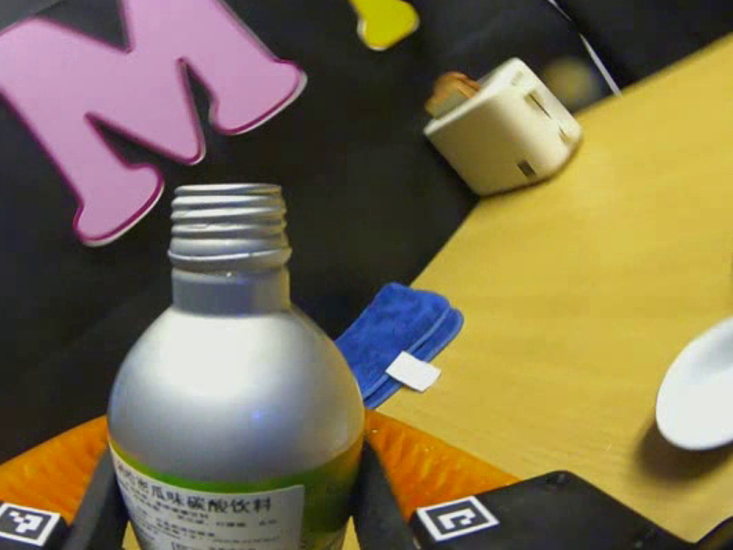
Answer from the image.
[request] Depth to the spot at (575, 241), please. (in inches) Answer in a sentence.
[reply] The distance between the camera and the spot at (575, 241) comes out to 19.7 in.
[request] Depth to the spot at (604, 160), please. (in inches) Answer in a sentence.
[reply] The distance between the camera and the spot at (604, 160) comes out to 23.7 in.
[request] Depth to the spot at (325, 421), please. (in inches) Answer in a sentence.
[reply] The distance between the camera and the spot at (325, 421) comes out to 3.7 in.
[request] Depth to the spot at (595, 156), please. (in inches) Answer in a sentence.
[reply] The distance between the camera and the spot at (595, 156) comes out to 25.0 in.
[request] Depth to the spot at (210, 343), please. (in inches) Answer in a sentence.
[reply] The distance between the camera and the spot at (210, 343) comes out to 3.6 in.
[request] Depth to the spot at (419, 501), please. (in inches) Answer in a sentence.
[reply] The distance between the camera and the spot at (419, 501) comes out to 3.7 in.
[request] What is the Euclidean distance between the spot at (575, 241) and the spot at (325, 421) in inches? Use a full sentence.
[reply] The actual distance between the spot at (575, 241) and the spot at (325, 421) is close to 19.4 in.
